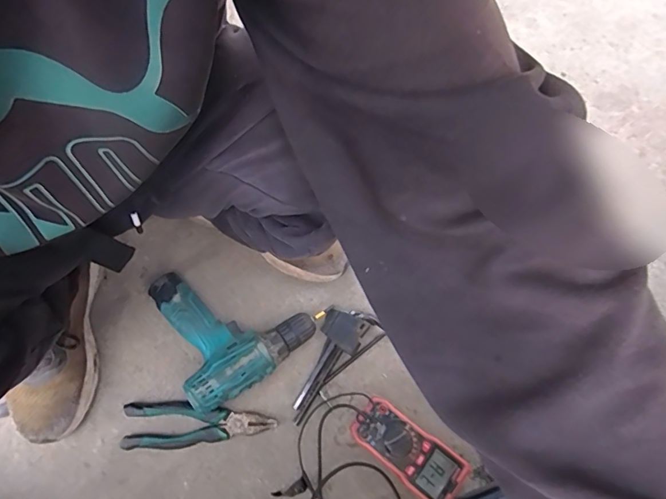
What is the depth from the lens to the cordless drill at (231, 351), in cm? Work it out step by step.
Edges: (183, 390), (315, 323)
Physical span across the view ≈ 20.5 cm
Span in the image = √((315 - 183)² + (390 - 323)²) = 148 px
Focal length ≈ 450 px
Distance = focal length · physical span / span in the image = 450 · 20.5 / 148 = 62.3 cm
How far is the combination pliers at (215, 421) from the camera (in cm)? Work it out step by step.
Edges: (128, 416), (264, 414)
Physical span across the view ≈ 17.8 cm
Span in the image = √((264 - 128)² + (416 - 414)²) = 136 px
Distance = focal length · physical span / span in the image = 450 · 17.8 / 136 = 58.9 cm
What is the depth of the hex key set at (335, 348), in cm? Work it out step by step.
Edges: (383, 330), (294, 423)
Physical span across the view ≈ 17.7 cm
Span in the image = √((383 - 294)² + (423 - 330)²) = 129 px
Distance = focal length · physical span / span in the image = 450 · 17.7 / 129 = 61.7 cm
